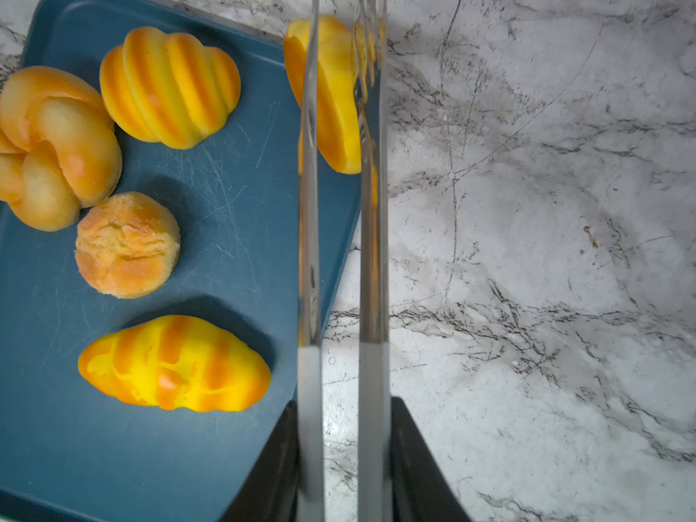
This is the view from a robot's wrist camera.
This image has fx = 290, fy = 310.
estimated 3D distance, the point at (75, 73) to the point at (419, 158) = 27.4 centimeters.
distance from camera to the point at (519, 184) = 23.2 centimeters.
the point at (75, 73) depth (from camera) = 21.7 centimeters.
